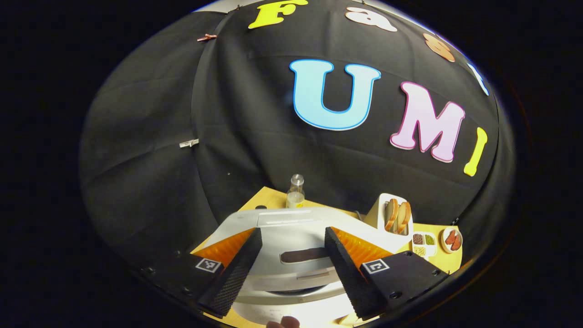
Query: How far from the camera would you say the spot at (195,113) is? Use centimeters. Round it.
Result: 57 centimeters from the camera.
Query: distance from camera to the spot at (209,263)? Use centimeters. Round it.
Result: Close to 6 centimeters.
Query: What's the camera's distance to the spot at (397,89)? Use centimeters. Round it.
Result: Approximately 36 centimeters.
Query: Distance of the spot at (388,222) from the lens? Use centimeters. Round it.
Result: Roughly 30 centimeters.
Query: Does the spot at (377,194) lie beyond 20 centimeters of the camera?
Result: Yes
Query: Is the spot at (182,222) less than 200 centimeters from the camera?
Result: Yes
